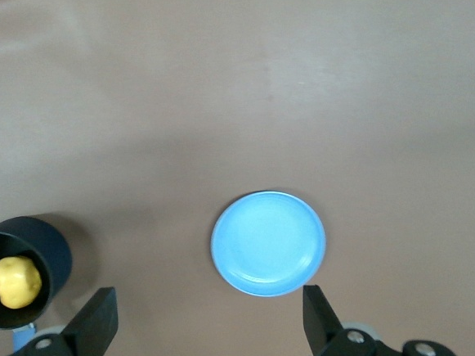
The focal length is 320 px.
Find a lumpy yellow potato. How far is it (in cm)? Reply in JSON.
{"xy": [17, 281], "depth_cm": 52.7}
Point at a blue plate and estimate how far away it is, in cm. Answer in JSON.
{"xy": [267, 241], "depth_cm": 57.5}
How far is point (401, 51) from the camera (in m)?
0.517
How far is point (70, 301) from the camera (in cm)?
60.6
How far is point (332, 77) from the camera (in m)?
0.525
